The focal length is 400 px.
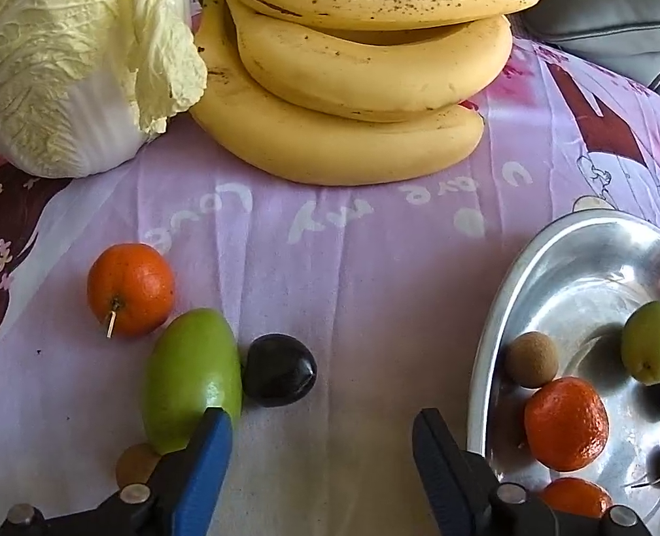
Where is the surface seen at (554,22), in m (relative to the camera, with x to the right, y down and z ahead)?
(0.238, -0.271, 0.322)

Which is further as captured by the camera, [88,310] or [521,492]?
[88,310]

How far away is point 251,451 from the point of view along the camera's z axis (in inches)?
5.56

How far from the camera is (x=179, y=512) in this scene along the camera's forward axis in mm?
67

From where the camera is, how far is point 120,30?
0.108 m

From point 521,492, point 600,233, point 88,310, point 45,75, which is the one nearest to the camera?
point 521,492

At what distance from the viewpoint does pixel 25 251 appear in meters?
0.163

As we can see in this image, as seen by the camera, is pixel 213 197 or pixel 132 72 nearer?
pixel 132 72

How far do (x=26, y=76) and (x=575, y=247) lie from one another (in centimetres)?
24.9

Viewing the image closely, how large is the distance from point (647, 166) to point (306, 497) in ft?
1.172

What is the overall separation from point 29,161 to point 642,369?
0.320 metres

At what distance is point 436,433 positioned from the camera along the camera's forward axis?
3.84 inches

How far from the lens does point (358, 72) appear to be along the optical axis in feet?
0.522

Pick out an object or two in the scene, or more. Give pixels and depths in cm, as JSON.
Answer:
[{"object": "worktop", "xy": [354, 271], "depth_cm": 17.9}, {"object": "napa cabbage", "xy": [59, 16], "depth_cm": 8.8}, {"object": "steel bowl", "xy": [549, 271], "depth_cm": 17.1}]

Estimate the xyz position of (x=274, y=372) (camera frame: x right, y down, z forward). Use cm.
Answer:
(-2.0, 3.8, 14.0)

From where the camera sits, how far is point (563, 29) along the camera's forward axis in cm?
31.9

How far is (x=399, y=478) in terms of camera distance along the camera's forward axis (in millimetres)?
141

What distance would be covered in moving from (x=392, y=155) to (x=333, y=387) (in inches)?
4.53
